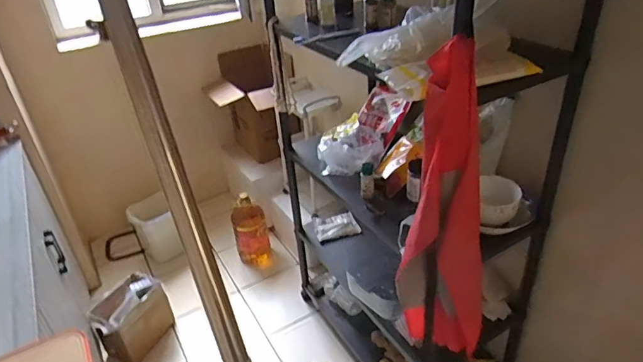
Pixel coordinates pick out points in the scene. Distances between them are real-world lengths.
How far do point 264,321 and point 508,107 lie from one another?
1296 mm

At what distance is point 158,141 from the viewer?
368mm

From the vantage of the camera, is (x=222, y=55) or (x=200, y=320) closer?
(x=200, y=320)

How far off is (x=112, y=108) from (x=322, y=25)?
1392 mm

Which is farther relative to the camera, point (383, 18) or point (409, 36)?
point (383, 18)

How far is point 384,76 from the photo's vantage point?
84.3 centimetres

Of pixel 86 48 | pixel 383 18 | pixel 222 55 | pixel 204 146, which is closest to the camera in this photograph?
pixel 383 18

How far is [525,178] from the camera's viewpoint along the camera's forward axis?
119.6 cm

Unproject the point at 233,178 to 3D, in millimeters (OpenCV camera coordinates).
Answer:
(-487, -14, 2571)

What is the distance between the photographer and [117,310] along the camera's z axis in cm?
165.9

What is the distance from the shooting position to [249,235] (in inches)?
81.68

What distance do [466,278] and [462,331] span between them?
0.499 ft

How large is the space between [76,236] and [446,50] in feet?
5.756

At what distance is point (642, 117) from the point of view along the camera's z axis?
35.31 inches

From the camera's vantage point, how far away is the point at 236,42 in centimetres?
223.2

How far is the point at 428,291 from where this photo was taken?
97.3 cm

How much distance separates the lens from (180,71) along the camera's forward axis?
2.411 m

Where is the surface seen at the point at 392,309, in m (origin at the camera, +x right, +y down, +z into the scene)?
(0.203, 0.365, 1.292)

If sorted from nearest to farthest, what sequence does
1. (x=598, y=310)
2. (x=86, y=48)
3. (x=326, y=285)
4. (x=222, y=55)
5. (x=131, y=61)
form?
(x=131, y=61), (x=598, y=310), (x=326, y=285), (x=86, y=48), (x=222, y=55)

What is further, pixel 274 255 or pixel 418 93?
pixel 274 255

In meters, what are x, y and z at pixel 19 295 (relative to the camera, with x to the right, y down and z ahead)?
(-0.658, 0.251, 1.034)

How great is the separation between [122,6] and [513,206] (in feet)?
3.110

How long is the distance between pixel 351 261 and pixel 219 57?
1314 mm
